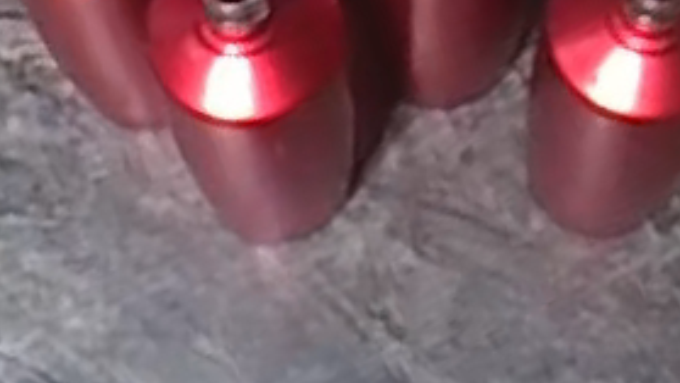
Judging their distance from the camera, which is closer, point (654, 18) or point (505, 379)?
point (654, 18)

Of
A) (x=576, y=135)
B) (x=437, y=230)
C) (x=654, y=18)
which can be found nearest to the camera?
(x=654, y=18)

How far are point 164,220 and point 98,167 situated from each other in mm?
45

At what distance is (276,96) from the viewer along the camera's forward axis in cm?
63.2

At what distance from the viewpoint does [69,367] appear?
0.74 m

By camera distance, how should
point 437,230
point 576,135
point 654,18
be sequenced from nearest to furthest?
point 654,18 < point 576,135 < point 437,230

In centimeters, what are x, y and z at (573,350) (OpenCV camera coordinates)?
(11.4, 7.7, 73.7)

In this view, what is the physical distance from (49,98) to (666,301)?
0.33 metres

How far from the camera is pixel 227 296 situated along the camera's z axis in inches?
29.81

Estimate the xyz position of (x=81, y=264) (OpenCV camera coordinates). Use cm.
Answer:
(-12.8, 3.6, 76.1)

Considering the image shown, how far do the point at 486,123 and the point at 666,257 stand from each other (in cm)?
11.4

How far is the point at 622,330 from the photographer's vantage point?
74.0 centimetres

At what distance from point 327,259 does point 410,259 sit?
0.136 ft

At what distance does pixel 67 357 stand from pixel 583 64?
0.30 meters

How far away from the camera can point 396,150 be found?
0.78 m

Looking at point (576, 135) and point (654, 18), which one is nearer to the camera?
point (654, 18)

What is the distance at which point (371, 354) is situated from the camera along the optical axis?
2.431 ft

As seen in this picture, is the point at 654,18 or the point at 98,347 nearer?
the point at 654,18

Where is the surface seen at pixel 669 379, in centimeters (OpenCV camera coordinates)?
(15.9, 9.1, 73.1)

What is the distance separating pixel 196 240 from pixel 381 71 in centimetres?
12.5

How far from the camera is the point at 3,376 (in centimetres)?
74.5

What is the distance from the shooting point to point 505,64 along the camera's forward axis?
2.516 ft

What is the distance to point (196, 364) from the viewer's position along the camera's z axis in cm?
74.3
